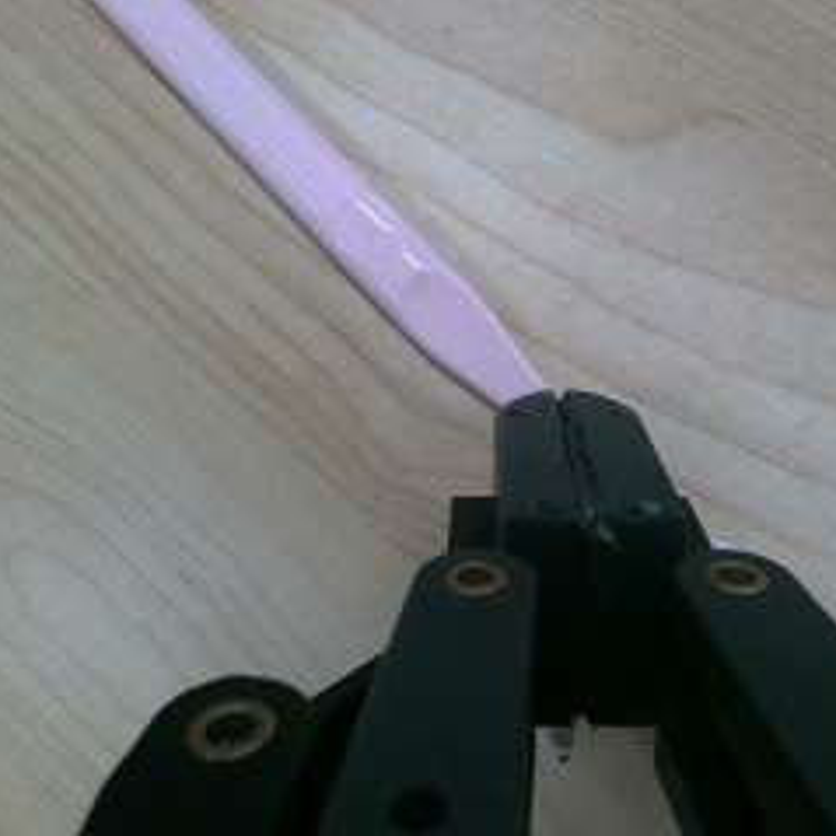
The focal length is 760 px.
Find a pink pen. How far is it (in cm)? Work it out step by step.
Location: (313, 180)
Opposite edges: (295, 214), (348, 163)
Size in pixels = √((348 - 295)² + (214 - 163)²) = 74 px
Physical size ≈ 1.2 cm
Distance from the camera = focal length × physical size / size in pixels = 760 × 1.2 / 74 = 12.3 cm
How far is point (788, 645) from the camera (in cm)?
6.2
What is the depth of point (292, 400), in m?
0.124
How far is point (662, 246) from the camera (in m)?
0.117
